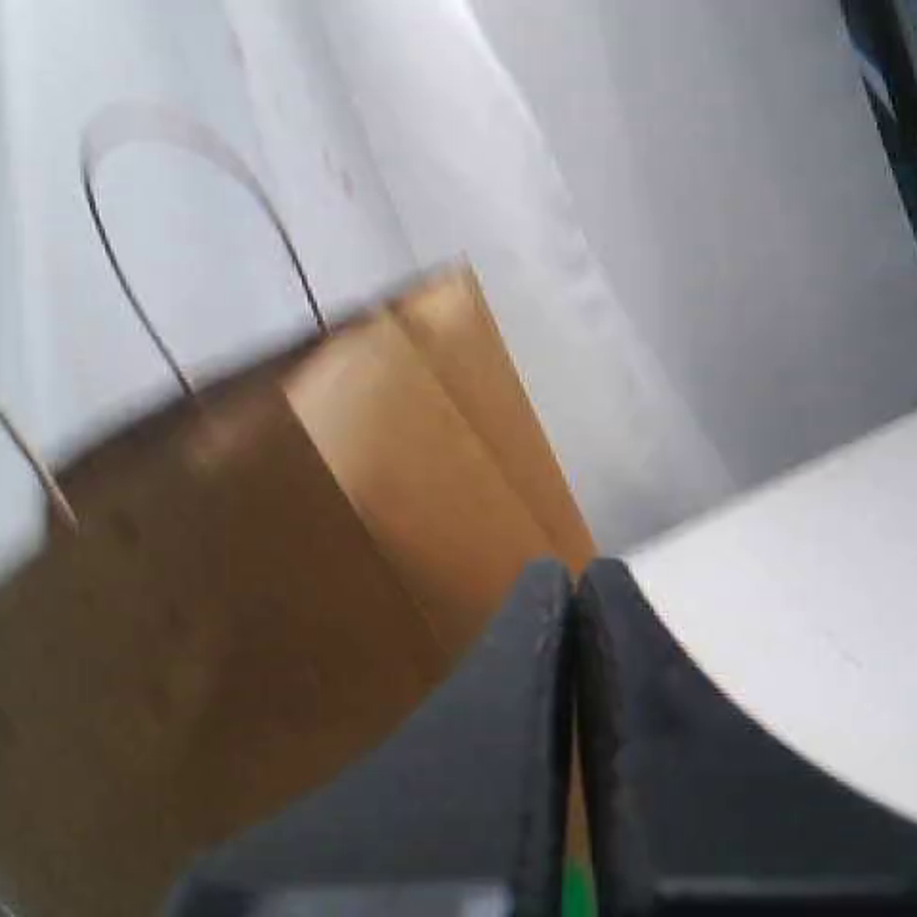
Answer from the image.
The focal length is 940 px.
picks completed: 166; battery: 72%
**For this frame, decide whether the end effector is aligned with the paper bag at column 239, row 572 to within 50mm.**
no

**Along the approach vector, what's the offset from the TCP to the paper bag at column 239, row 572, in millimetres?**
~163mm

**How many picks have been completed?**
166 picks

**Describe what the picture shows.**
A brown paper bag with thin looped handles stands behind the dark tips of a gripper, with a white surface to the right and pale, whitish-grey material behind it.

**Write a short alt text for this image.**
Tilted close-up of a brown paper bag with handles, seen past a dark gripper.

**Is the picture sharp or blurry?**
Fairly blurry

